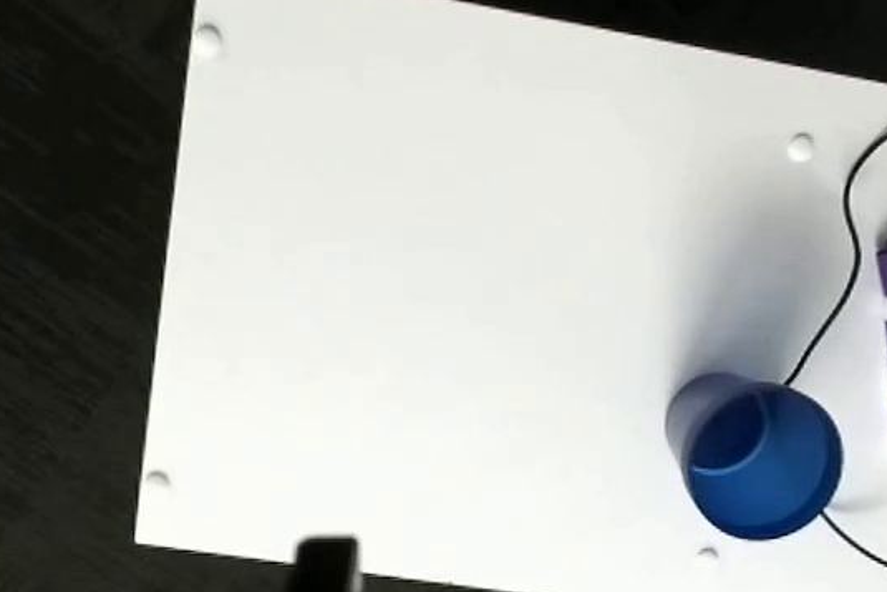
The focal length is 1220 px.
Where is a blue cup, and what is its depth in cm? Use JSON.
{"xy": [755, 436], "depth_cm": 58.0}
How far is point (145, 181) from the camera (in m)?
1.22
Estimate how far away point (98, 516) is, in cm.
130.0
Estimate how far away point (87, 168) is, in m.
1.21
